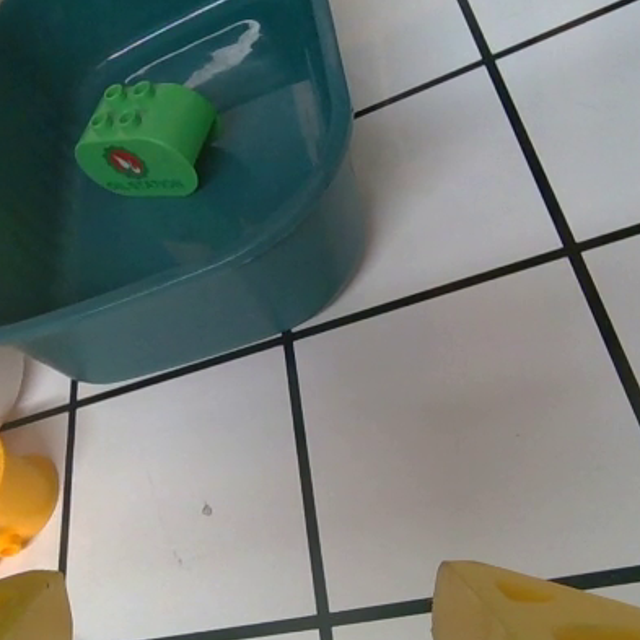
### Is the gripper opening of 9 centimeters wide enough to fit around the green lego @ 145,139? Reply YES or NO.
YES

### left or right: which way must the green lego @ 145,139 shift to be centred horizontally in the frame?
Right

